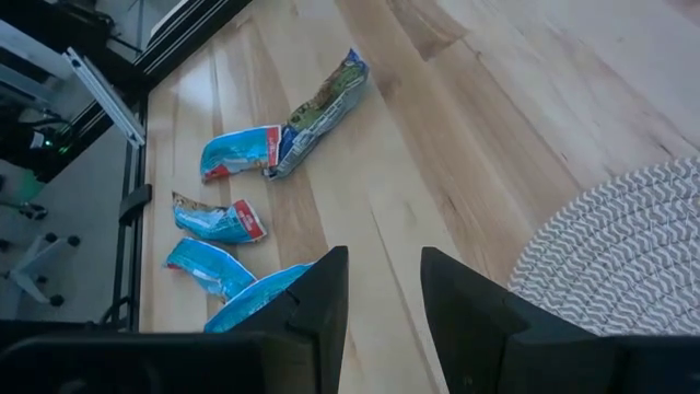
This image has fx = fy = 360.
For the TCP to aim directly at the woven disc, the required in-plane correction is 11.2 centimeters to the right and 3.7 centimeters down.
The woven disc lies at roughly 17.0 centimeters from the camera.
